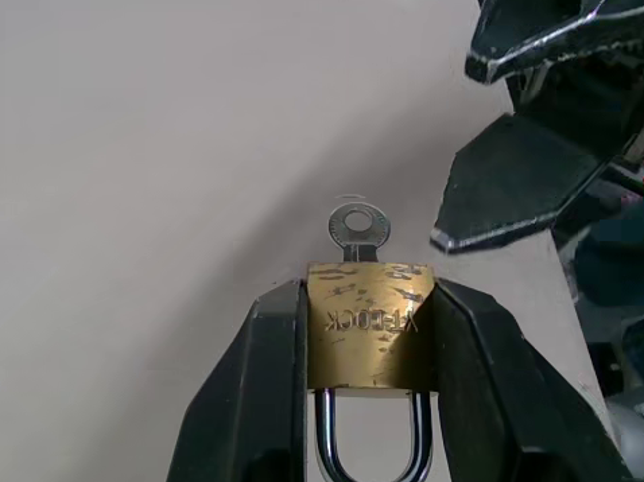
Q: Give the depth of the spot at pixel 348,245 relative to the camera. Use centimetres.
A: Roughly 11.5 centimetres.
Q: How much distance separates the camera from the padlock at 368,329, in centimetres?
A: Roughly 9.5 centimetres.
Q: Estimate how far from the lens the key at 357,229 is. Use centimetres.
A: Roughly 12.0 centimetres.
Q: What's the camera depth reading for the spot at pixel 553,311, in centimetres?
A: Roughly 28.2 centimetres.
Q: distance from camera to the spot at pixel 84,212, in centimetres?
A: Roughly 24.9 centimetres.
